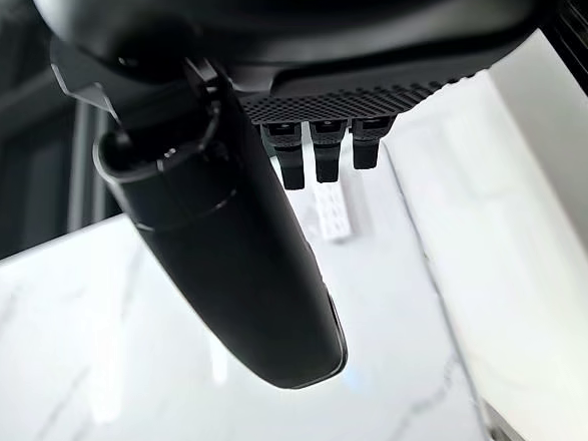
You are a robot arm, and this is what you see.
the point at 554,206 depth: 22.6 centimeters
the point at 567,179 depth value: 20.6 centimeters
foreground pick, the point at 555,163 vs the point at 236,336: the point at 236,336
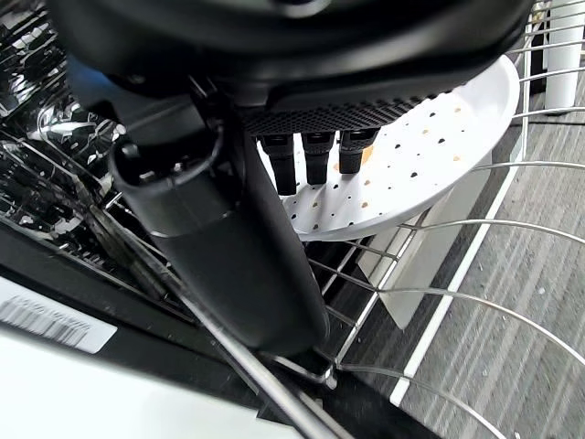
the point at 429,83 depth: 5.0 centimeters
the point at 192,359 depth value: 17.1 centimeters
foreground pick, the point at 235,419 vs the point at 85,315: the point at 85,315
